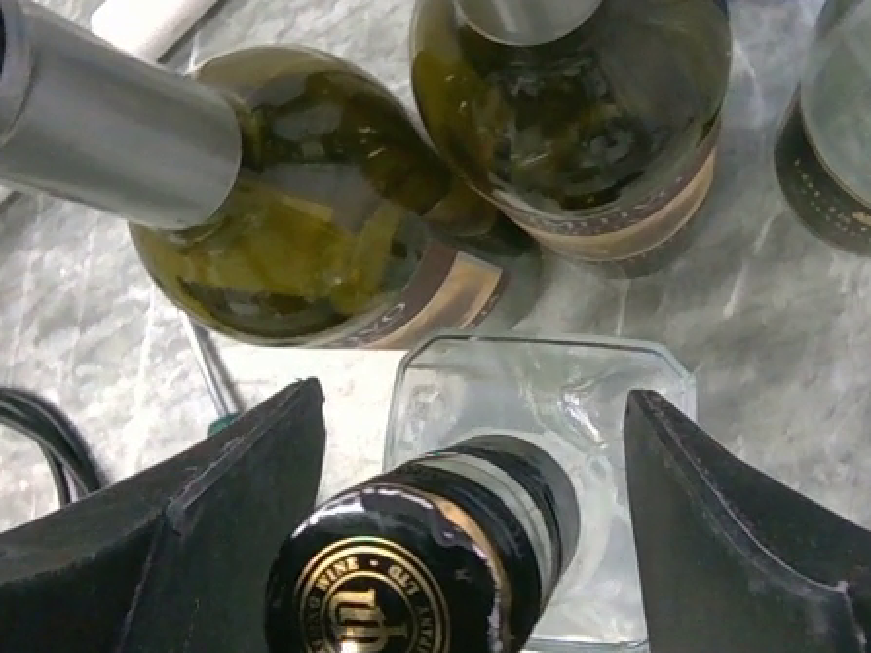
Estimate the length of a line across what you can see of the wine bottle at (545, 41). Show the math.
Physical size ≈ 6.9 cm
Endpoints: (413, 72), (724, 1)
Size in the image = sqrt((724 - 413)^2 + (72 - 1)^2) = 319 px
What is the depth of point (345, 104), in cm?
19.0
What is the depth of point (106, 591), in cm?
7.0
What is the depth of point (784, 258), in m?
0.353
